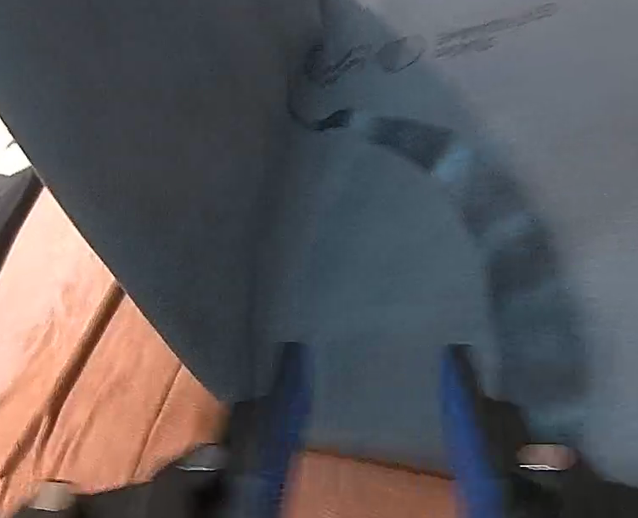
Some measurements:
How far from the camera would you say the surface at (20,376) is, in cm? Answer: 31.2 centimeters
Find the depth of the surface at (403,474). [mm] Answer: 152 millimeters
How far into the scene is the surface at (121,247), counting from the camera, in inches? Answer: 5.9 inches
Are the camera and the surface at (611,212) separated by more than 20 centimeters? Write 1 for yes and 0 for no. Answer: 0
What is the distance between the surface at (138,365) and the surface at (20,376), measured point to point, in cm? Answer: 13.1 centimeters
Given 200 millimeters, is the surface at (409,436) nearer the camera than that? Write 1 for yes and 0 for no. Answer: 1
